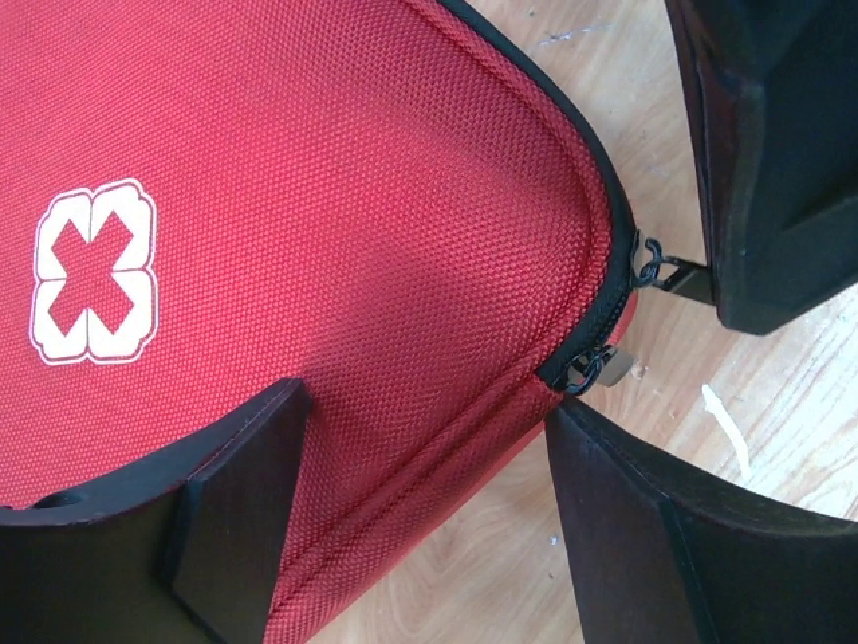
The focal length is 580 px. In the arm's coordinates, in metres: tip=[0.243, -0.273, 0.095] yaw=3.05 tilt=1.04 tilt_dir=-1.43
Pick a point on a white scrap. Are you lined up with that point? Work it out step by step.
White scrap: pixel (715, 405)
Where the gripper would land, going straight down: (424, 400)
Offset right in the image ~ 0.074 m
Offset up in the image ~ 0.000 m
Image right, in the arm's axes = (cos(yaw), sin(yaw)) = (cos(3.05), sin(3.05)) = (-0.996, 0.091)
Image up, in the arm's axes = (-sin(yaw), cos(yaw)) = (-0.091, -0.996)
Move = offset right * image right + offset up * image up = 0.074 * (-0.996, 0.091) + 0.000 * (-0.091, -0.996) = (-0.074, 0.007) m
Target = tip + move = (0.243, -0.273) + (-0.074, 0.007) = (0.169, -0.266) m
Length of the move = sqrt((-0.074)**2 + 0.007**2) = 0.074 m
Lined up (within 0.02 m)? 0.074 >= 0.02, so no
